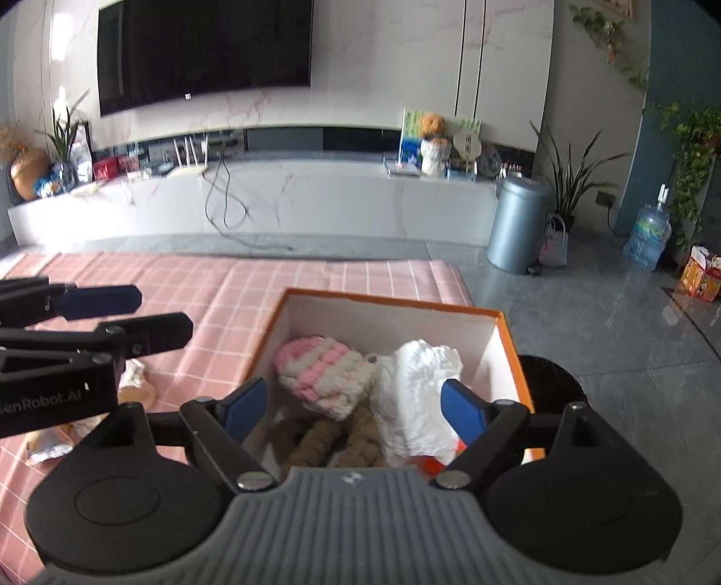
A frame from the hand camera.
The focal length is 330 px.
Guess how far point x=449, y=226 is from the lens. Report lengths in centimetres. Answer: about 152.3 centimetres
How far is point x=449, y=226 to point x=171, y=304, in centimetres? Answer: about 132.9 centimetres
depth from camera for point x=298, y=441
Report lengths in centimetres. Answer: about 29.3 centimetres
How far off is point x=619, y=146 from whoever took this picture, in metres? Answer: about 1.404 metres
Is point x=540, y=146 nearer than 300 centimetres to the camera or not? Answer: yes
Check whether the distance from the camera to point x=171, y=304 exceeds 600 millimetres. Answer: no
